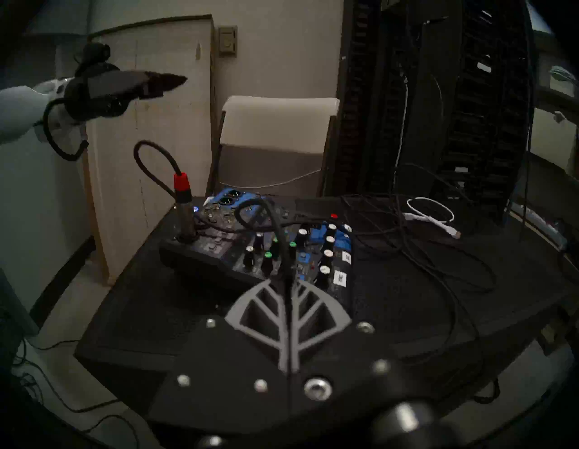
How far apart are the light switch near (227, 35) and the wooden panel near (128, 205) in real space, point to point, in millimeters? 912
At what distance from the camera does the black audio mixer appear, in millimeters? 229
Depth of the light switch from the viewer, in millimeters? 883
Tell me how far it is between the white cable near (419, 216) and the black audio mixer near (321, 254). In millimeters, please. 265
